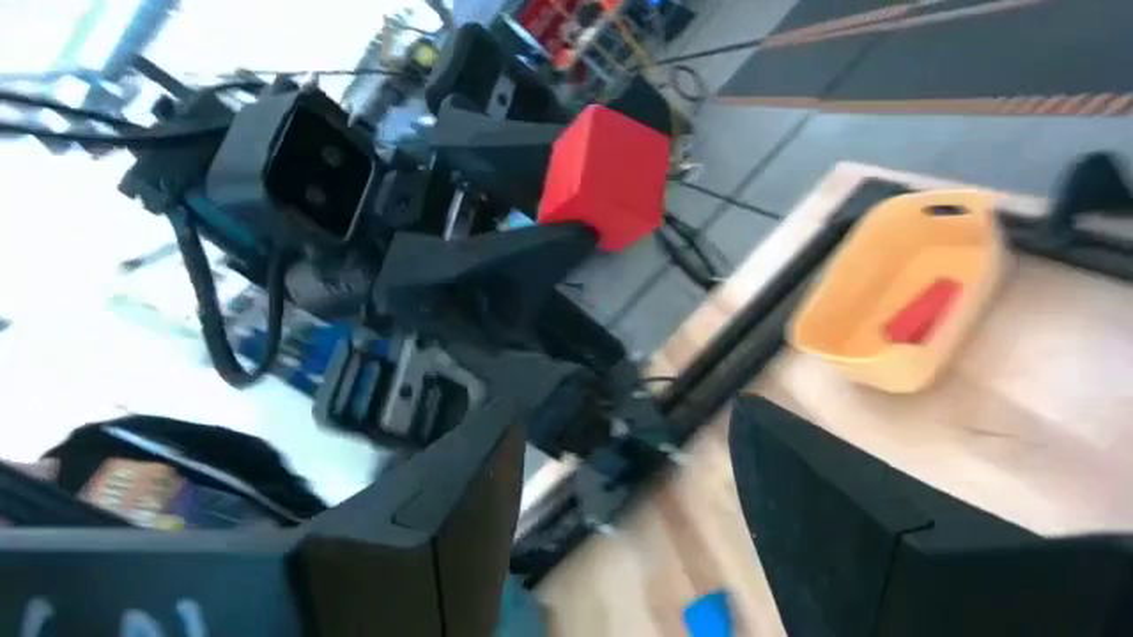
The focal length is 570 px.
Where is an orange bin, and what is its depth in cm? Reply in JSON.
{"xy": [903, 303], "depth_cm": 46.8}
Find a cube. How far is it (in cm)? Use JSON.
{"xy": [604, 174], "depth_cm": 16.8}
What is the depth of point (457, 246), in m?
0.204
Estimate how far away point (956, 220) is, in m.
0.437
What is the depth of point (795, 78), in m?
3.197
